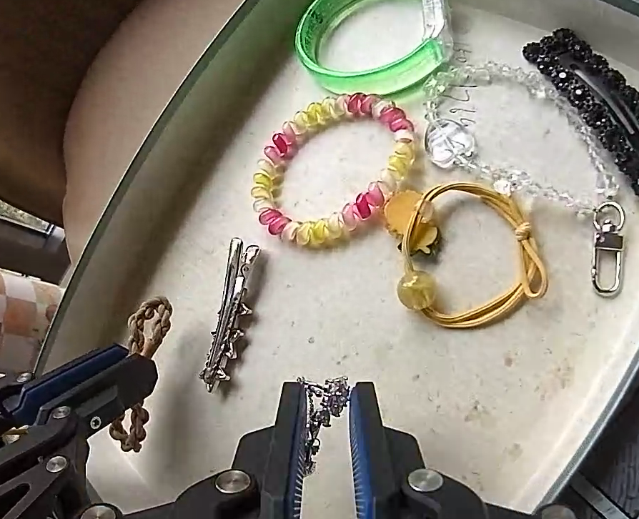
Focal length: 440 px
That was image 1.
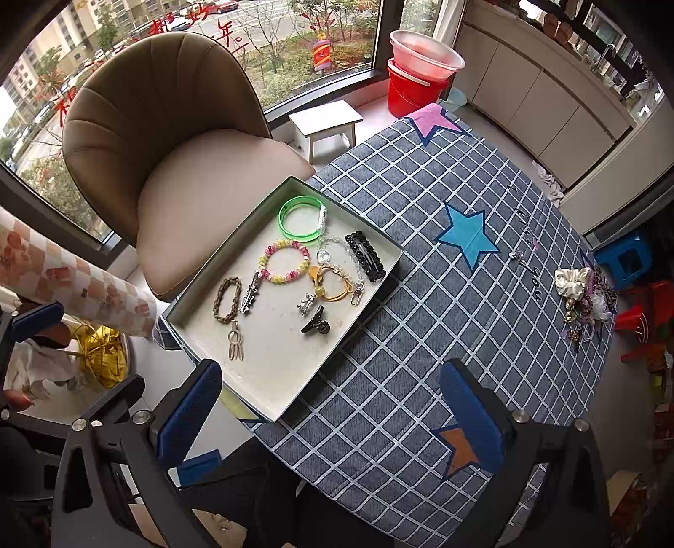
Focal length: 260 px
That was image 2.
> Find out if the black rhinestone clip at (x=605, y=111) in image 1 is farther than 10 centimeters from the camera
Yes.
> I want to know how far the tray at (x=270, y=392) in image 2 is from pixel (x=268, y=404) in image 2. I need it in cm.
1.7 centimeters.
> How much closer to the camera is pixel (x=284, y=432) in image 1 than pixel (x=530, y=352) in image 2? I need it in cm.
25.5 centimeters.
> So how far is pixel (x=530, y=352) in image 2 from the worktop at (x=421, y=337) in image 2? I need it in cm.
22.4 centimeters.
